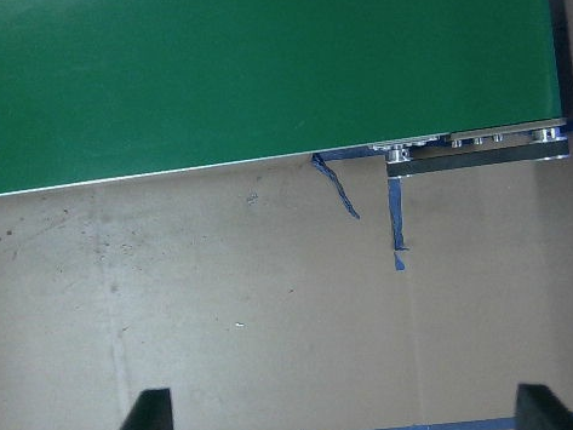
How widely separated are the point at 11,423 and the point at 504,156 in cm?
46.7

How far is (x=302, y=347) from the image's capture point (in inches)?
18.86

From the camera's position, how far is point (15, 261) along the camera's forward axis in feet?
1.613

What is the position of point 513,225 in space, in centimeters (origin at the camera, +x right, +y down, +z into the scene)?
(18.5, 0.9, 45.7)

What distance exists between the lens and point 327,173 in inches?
18.30

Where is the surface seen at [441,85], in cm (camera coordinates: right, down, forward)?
(10.7, -8.9, 38.3)

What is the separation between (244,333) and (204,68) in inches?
8.76

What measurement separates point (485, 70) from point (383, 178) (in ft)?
0.396

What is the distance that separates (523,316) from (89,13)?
41.0cm

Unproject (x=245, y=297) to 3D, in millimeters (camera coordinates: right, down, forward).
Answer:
(-35, 69, 479)

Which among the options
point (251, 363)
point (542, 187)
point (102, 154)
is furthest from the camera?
point (251, 363)

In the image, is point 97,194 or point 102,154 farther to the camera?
point 97,194

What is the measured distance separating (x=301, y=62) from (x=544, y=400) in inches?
11.90

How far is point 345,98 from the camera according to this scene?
15.31 inches

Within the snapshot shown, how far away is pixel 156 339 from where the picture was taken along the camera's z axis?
488 mm

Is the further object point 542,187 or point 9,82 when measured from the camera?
point 542,187

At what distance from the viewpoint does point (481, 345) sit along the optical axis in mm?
467

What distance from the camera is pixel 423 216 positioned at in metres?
0.462

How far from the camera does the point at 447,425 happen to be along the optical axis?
47.5cm

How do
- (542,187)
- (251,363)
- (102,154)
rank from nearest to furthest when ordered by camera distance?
1. (102,154)
2. (542,187)
3. (251,363)

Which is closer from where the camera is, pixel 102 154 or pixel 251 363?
pixel 102 154

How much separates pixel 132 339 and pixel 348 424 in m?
0.197

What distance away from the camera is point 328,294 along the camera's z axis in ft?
1.554
